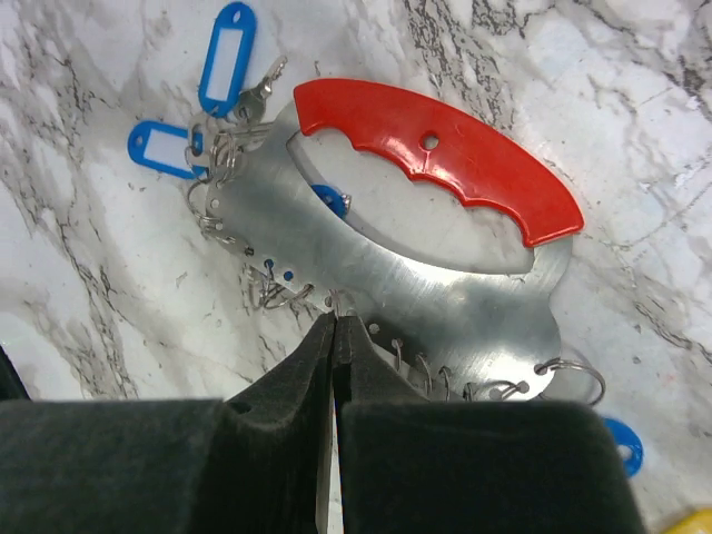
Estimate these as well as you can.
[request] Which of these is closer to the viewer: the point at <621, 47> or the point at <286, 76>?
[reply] the point at <621, 47>
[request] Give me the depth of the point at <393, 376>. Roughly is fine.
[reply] approx. 9 cm
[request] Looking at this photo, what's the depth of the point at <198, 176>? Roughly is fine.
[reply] approx. 20 cm
